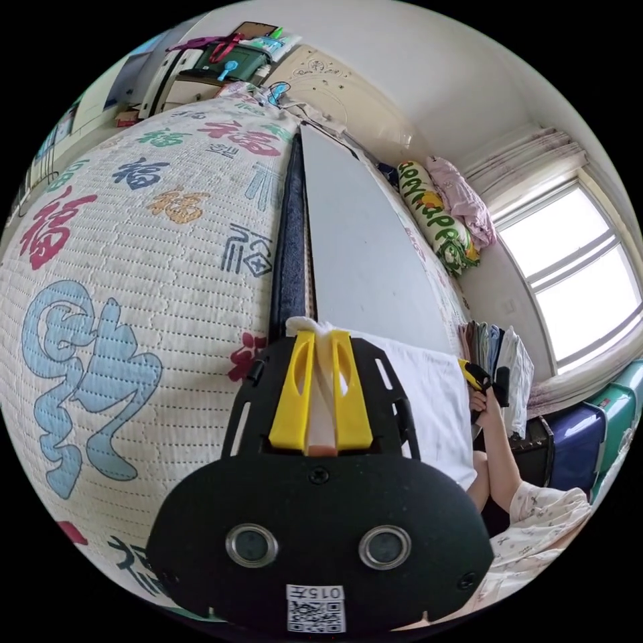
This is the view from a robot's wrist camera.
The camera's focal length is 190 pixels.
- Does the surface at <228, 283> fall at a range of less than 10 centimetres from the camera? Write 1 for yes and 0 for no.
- 0
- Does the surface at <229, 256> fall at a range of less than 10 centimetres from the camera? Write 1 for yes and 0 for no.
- 0
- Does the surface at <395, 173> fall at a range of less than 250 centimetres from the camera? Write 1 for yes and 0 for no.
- 1
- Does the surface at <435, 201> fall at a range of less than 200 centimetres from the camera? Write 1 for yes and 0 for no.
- 1
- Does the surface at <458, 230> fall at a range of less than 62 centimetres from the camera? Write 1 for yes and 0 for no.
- 0
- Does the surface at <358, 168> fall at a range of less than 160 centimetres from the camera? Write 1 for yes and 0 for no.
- 1
